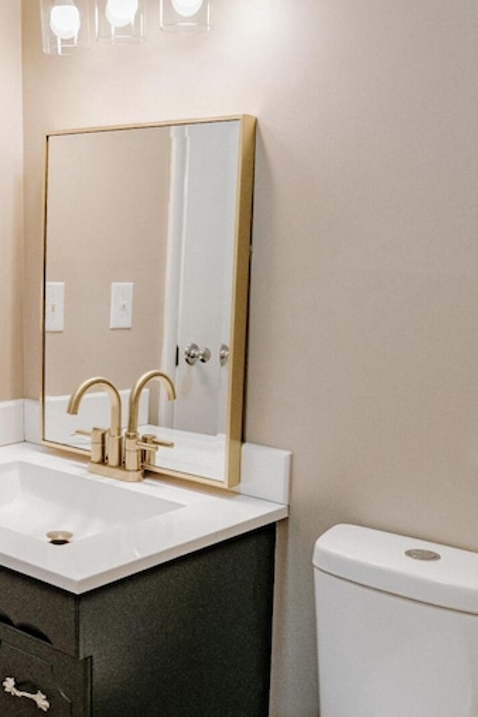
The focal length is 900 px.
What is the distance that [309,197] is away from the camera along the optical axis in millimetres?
1724

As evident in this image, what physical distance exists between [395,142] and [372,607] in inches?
31.4

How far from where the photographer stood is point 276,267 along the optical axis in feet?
5.83

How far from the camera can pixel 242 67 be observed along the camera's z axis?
1788 mm

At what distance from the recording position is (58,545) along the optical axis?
1.52 metres

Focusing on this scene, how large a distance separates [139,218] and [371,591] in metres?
0.91

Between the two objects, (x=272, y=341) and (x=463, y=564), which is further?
(x=272, y=341)

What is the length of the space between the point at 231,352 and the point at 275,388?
112mm

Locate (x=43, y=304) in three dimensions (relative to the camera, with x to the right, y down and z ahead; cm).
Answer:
(-47, -13, 212)

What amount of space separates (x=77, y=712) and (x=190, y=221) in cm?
97

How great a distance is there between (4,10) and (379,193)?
1055 millimetres

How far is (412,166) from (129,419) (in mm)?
777

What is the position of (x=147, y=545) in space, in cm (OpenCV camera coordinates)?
(-16, 32, 154)

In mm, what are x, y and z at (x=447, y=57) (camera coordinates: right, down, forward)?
(339, -493, 1548)

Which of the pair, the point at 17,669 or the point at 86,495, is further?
the point at 86,495

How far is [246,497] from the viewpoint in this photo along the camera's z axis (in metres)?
1.85

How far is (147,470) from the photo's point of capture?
1937 millimetres

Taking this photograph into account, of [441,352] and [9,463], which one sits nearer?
[441,352]

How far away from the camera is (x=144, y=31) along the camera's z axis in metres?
1.91

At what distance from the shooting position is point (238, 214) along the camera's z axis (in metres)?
1.78

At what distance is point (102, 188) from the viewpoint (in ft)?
6.51
